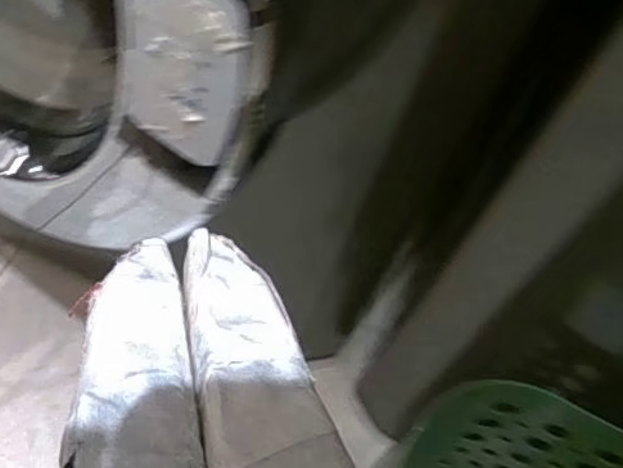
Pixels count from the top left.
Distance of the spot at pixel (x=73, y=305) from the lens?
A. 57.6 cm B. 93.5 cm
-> B.
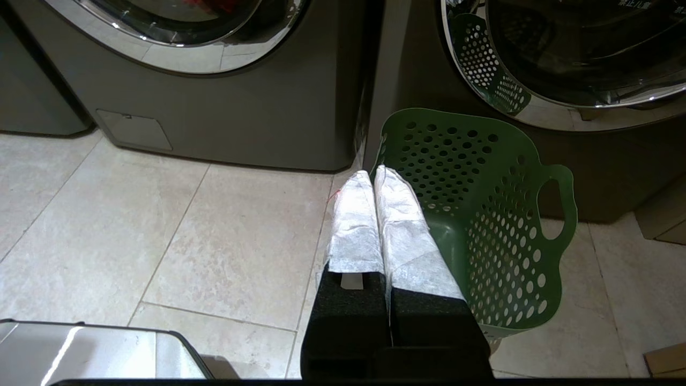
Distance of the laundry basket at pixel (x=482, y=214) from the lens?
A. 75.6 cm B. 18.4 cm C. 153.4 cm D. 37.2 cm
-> A.
